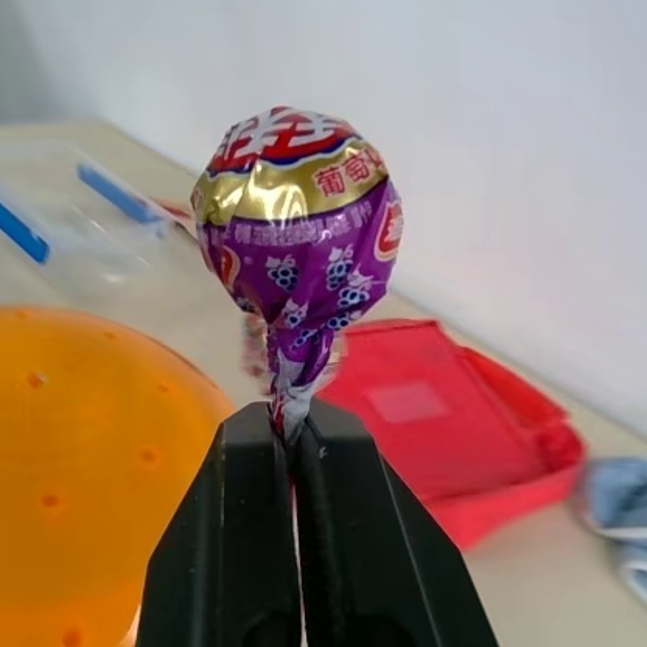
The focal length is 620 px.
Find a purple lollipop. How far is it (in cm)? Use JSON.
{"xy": [300, 230], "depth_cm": 7.8}
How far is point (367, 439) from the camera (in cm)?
8.0
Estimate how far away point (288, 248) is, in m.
0.079
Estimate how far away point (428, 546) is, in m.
0.065
